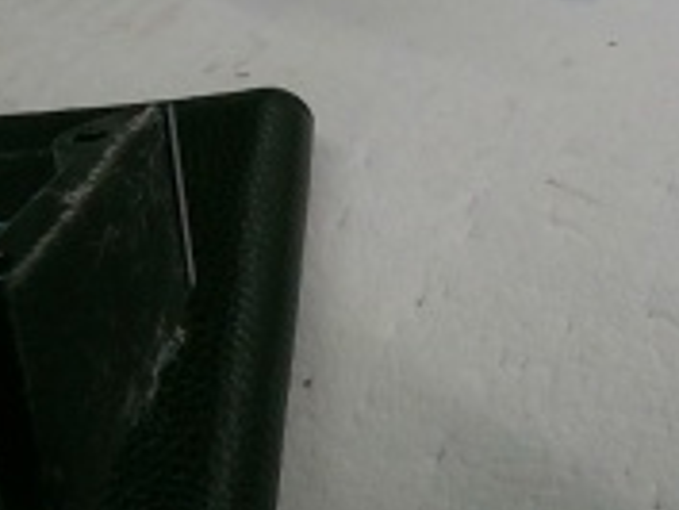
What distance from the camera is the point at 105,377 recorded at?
3.43 inches

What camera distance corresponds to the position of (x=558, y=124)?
0.195 m

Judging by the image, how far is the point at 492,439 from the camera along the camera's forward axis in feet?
0.487

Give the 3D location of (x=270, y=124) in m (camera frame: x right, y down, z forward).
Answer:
(-0.014, -0.028, 0.177)

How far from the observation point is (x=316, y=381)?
161mm

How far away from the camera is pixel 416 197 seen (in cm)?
18.6

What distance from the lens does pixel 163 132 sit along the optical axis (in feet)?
0.343

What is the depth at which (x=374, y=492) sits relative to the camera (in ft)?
0.478

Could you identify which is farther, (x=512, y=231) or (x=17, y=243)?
(x=512, y=231)

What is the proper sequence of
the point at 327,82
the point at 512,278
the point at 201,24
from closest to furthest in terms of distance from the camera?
1. the point at 512,278
2. the point at 327,82
3. the point at 201,24

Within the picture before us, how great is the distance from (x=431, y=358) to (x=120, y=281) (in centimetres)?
8.2

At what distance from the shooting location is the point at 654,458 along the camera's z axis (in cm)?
14.2

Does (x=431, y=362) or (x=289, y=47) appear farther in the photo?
(x=289, y=47)

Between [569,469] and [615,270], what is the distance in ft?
0.147

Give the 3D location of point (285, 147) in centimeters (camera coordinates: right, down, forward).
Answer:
(-1.1, -2.2, 17.4)

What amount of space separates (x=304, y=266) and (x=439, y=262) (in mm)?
28

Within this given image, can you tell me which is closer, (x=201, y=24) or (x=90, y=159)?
(x=90, y=159)

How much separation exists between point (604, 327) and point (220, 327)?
2.85 inches

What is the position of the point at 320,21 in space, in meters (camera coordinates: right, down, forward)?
(-0.005, -0.066, 0.232)

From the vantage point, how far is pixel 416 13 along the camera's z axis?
22.9 centimetres

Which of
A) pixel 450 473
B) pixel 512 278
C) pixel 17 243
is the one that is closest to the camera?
pixel 17 243

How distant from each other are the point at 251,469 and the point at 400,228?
0.221 ft
